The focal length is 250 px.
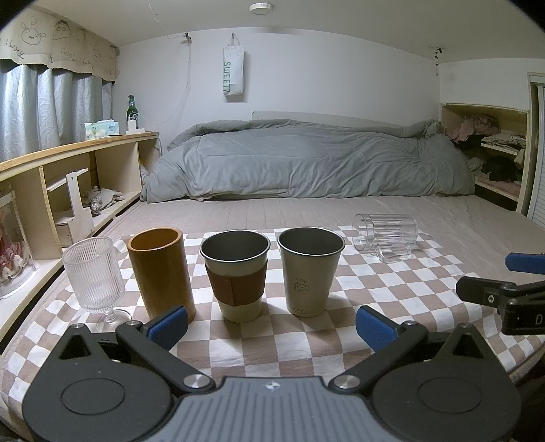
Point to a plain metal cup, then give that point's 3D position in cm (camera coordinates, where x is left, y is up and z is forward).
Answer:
[309,268], at (-4.4, -2.4, 29.1)

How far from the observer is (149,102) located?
47.67 inches

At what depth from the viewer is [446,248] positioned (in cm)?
67.9

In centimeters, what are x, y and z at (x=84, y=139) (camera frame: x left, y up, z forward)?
(80.6, 47.0, 80.6)

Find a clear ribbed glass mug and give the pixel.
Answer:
(384,236)

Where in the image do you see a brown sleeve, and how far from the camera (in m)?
[237,289], 0.292 m

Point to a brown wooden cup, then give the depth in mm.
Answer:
(160, 268), 270 mm

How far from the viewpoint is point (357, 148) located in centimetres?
126.4

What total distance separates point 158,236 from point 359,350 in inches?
11.63

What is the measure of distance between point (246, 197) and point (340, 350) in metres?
0.938

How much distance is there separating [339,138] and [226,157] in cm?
63.9

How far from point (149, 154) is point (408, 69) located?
1828mm

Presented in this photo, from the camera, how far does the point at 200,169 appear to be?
105.9cm

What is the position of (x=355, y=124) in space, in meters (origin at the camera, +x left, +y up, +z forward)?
(-0.530, 0.782, 1.415)

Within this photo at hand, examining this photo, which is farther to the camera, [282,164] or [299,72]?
[299,72]

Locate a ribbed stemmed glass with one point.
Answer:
[94,275]

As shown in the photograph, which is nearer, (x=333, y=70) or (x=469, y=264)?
(x=469, y=264)

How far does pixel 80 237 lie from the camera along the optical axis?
595 mm

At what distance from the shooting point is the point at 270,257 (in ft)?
1.589

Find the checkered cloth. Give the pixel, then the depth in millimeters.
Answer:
[357, 289], 388 millimeters

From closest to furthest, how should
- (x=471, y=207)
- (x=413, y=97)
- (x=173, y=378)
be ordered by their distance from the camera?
(x=173, y=378)
(x=471, y=207)
(x=413, y=97)

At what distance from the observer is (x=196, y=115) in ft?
4.262

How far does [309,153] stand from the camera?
117.8cm
